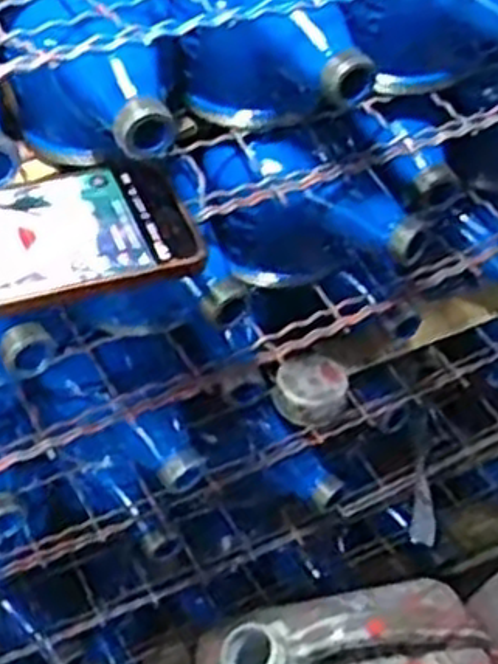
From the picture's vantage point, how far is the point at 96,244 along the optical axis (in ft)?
1.406

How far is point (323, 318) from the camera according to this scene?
0.548 m

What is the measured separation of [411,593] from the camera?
2.352 ft

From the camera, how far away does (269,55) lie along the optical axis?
460 mm

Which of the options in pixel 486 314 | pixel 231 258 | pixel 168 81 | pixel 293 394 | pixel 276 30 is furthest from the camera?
pixel 486 314

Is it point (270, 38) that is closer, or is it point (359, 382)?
point (270, 38)

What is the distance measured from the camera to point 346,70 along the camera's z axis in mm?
436

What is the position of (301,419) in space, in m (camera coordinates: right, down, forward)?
(0.032, 0.054, 0.615)

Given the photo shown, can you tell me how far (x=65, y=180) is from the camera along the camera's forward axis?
45.8 cm

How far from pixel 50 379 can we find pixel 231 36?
21.2 cm

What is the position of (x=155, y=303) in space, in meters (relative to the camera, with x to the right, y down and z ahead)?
(-0.052, -0.016, 0.542)

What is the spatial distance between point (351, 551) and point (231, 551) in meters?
0.139

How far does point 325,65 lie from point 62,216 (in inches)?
5.38

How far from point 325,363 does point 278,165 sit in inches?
5.82

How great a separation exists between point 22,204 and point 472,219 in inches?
12.39

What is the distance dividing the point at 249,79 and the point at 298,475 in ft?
0.883

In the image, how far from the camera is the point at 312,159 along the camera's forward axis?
51.4 centimetres

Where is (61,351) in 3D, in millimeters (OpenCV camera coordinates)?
(-103, 11, 533)

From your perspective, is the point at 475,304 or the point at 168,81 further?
the point at 475,304

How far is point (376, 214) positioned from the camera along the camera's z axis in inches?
20.03

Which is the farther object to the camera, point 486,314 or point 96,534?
point 486,314

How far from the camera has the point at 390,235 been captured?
1.663 ft

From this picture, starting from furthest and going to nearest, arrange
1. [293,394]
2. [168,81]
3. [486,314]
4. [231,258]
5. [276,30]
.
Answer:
[486,314], [293,394], [231,258], [168,81], [276,30]
